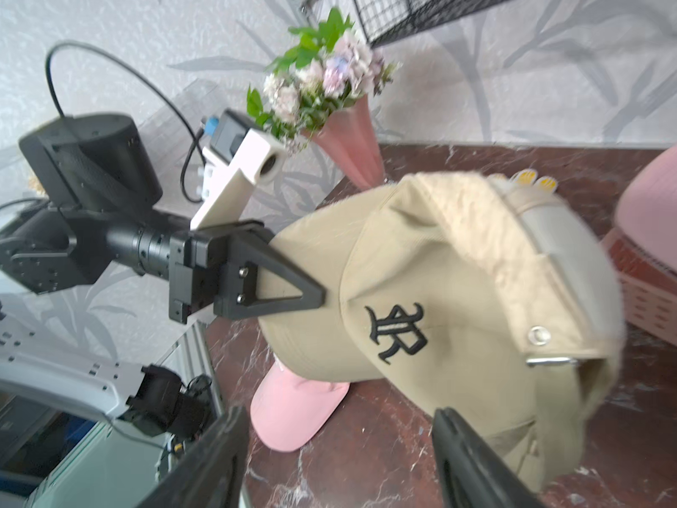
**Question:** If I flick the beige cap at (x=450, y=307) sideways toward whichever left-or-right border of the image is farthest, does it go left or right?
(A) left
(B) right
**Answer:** (A)

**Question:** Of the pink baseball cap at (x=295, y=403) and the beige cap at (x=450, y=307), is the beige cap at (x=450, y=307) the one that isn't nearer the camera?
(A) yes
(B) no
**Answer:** (B)

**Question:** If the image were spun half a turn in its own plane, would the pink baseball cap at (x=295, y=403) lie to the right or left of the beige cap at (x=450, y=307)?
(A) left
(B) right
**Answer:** (B)

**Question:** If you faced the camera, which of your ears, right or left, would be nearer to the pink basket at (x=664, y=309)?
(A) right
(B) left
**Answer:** (B)

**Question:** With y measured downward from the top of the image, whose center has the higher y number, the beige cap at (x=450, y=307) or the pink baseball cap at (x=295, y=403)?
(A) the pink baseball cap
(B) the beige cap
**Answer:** (A)

